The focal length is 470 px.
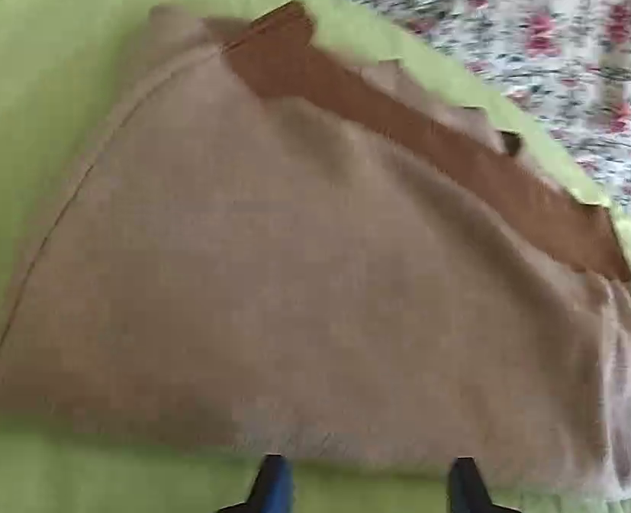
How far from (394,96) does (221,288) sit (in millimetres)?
240

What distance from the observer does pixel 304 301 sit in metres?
0.188

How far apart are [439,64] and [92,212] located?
403mm

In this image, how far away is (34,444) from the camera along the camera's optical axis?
117 millimetres

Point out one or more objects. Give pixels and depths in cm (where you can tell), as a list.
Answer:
- brown ribbed band (425, 140)
- beige fleece garment (288, 285): 18.7 cm

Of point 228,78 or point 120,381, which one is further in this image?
point 228,78

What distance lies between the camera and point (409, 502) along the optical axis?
0.162 m

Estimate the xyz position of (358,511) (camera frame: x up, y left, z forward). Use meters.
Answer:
(-0.091, -0.014, 0.151)

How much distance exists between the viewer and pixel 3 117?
7.52 inches

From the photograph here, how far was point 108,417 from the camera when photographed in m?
0.132

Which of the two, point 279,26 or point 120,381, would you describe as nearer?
point 120,381

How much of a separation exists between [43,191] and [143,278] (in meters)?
0.067

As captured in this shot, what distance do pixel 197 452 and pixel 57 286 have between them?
7.3cm

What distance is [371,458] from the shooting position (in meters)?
0.165

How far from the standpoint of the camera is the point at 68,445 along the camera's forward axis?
122mm

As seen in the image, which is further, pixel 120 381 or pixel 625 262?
pixel 625 262

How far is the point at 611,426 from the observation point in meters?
0.239

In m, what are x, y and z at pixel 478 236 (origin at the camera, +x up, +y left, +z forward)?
(0.012, -0.084, 0.235)
